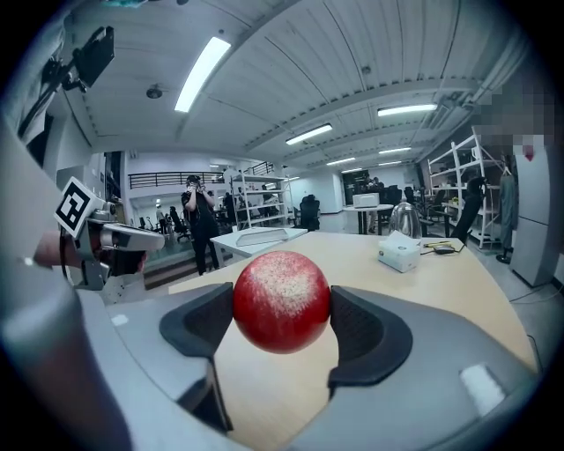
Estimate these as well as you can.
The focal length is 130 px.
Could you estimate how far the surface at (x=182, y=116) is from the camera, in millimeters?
About 1698mm.

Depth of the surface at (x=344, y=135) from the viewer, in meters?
3.444m from the camera.

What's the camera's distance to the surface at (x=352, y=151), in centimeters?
It's about 473.5cm away.

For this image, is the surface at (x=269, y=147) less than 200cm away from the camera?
no

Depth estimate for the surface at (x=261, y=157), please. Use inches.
That's 168.7in.

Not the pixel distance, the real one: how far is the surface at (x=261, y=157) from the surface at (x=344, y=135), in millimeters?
Best guess: 2782mm.

